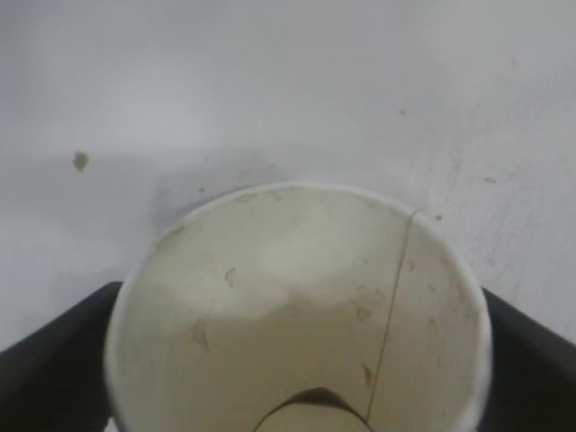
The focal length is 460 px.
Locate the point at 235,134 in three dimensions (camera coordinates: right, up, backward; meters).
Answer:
(-0.017, 0.020, -0.133)

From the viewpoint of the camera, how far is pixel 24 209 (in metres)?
0.160

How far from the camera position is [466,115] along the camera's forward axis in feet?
0.394

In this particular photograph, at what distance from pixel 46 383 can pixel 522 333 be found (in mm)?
87

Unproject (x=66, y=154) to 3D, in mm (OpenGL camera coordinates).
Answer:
(-71, 15, -145)

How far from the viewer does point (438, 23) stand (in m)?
0.108

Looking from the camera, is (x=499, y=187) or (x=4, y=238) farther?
(x=4, y=238)

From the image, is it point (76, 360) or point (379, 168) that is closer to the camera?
point (76, 360)

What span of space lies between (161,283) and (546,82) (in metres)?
0.108

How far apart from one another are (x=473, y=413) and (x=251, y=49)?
101 mm

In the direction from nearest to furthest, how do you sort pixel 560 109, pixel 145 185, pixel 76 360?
pixel 76 360
pixel 560 109
pixel 145 185

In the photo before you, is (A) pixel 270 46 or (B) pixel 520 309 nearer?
(A) pixel 270 46

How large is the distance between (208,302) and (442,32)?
93mm

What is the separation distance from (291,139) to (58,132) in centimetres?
7.1

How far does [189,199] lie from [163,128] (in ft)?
0.080

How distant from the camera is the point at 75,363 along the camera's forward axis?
8.8 centimetres

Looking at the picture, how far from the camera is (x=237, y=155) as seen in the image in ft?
0.448

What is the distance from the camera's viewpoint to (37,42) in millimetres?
126

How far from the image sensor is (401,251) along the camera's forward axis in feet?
0.437

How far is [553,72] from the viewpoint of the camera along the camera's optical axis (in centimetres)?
11.1

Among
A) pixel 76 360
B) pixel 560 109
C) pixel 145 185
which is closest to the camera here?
pixel 76 360

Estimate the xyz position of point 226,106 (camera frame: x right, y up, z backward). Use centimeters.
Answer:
(-1.9, 2.7, -12.9)

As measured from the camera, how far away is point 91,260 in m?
0.168
